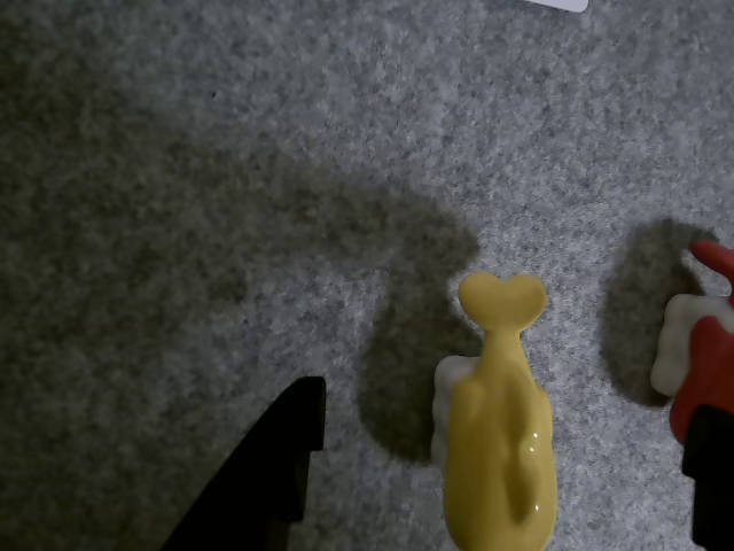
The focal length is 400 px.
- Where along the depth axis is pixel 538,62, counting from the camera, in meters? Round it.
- 0.18m
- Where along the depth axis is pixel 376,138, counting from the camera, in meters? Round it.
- 0.16m
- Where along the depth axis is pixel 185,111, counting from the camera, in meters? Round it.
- 0.14m
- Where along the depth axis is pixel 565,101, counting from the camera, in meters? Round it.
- 0.19m
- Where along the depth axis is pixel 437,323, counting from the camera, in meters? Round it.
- 0.17m
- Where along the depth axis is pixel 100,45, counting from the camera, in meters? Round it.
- 0.14m
